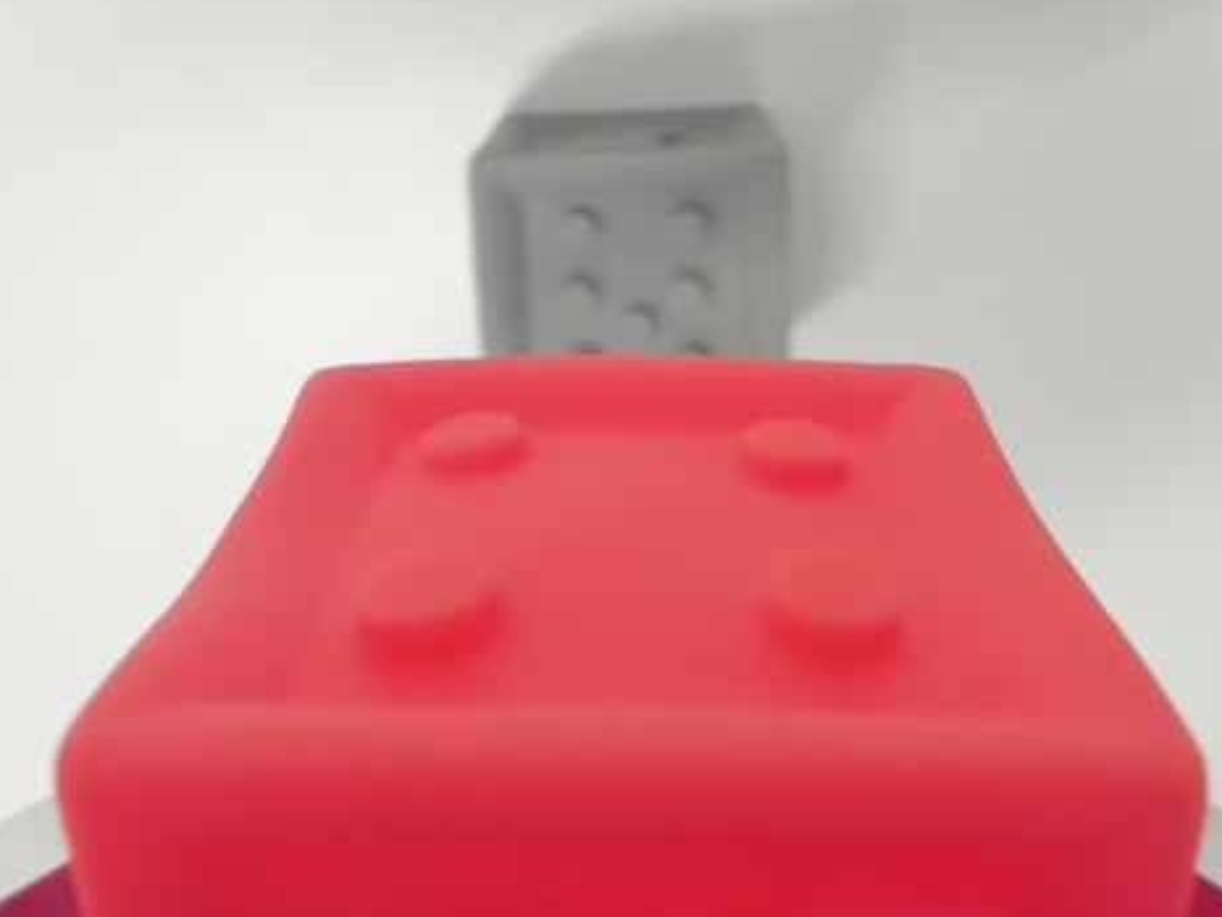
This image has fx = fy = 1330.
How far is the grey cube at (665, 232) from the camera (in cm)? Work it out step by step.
Physical span ≈ 5.5 cm
Endpoints: (475, 236), (787, 230)
Apparent span = √((787 - 475)² + (236 - 230)²) = 312 px
Depth = focal length · physical span / apparent span = 1330 · 5.5 / 312 = 23.4 cm
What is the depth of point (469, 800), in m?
0.066
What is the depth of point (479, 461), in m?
0.090
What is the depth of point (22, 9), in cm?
27.2
